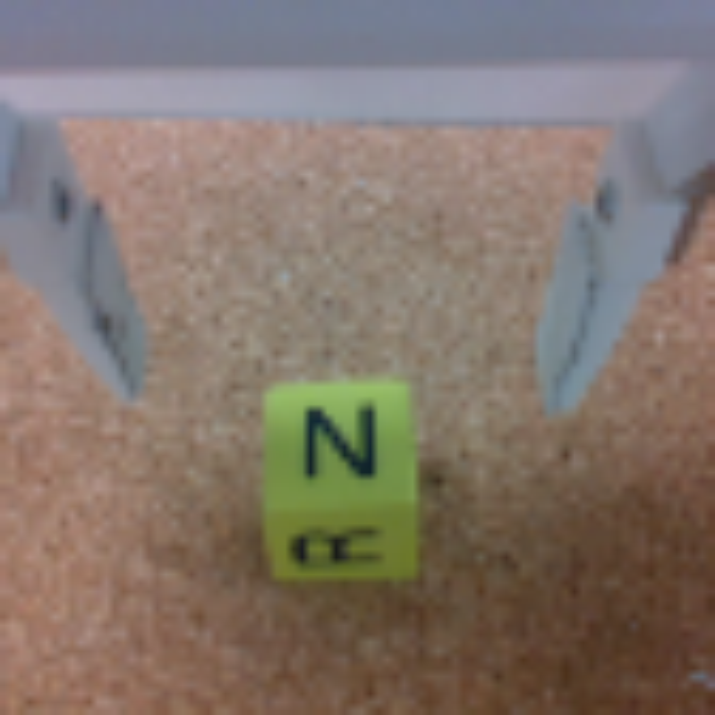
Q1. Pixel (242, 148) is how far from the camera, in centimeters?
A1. Roughly 32.8 centimeters.

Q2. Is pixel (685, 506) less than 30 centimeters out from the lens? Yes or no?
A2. Yes.

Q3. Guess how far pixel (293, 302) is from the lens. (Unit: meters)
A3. It's roughly 0.278 meters from the lens.

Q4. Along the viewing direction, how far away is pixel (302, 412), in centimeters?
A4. Close to 20.1 centimeters.

